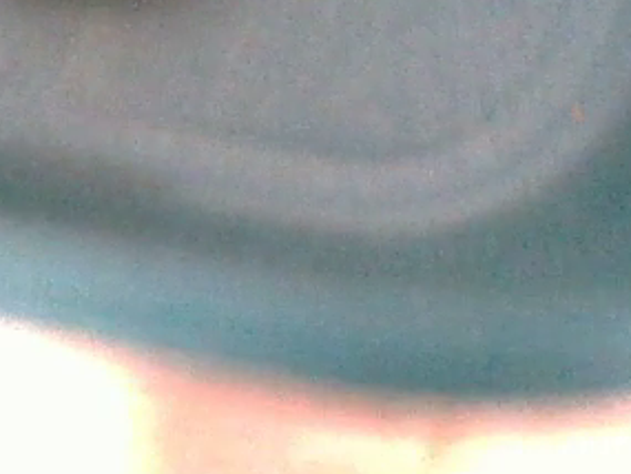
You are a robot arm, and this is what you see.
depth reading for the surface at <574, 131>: 117 millimetres
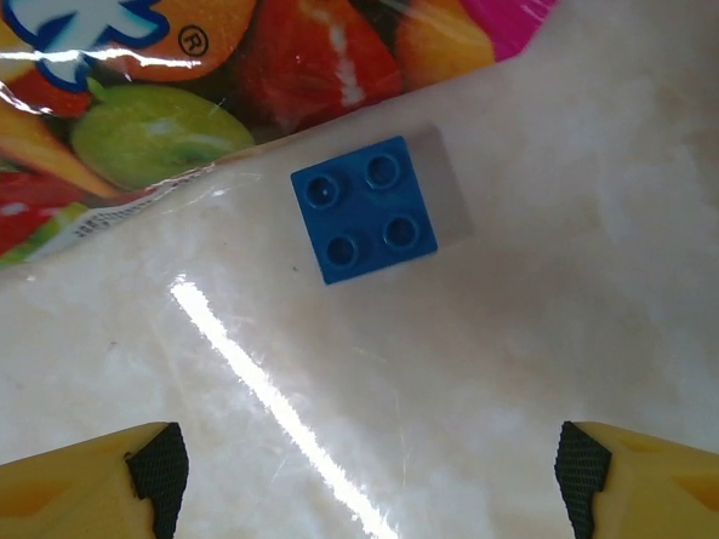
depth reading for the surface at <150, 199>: 142 millimetres
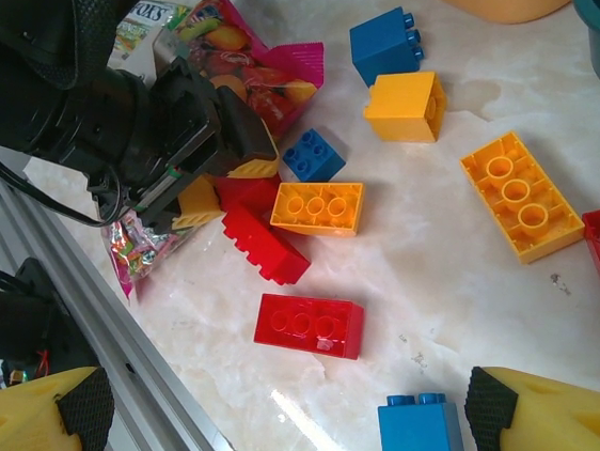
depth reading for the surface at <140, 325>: 355 millimetres
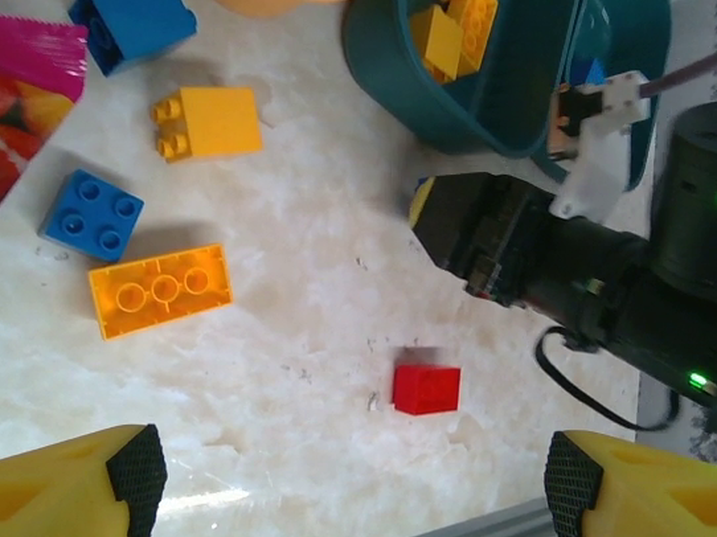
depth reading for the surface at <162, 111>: 246 millimetres
